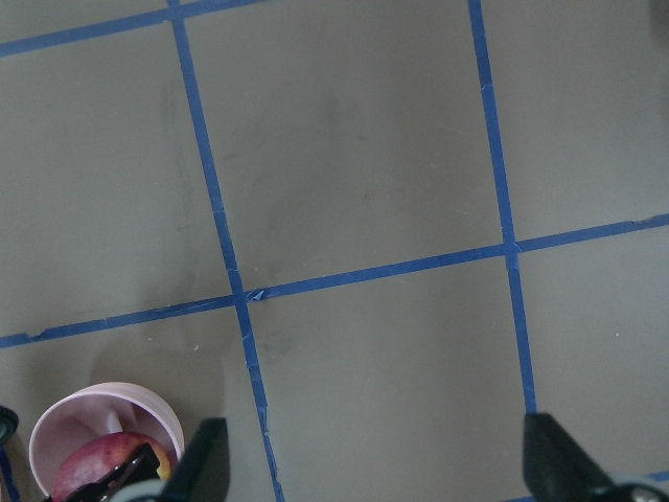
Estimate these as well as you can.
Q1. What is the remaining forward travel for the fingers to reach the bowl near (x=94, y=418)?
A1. 243 mm.

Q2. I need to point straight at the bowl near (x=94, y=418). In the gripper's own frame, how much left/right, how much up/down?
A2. 222 mm left; 111 mm down.

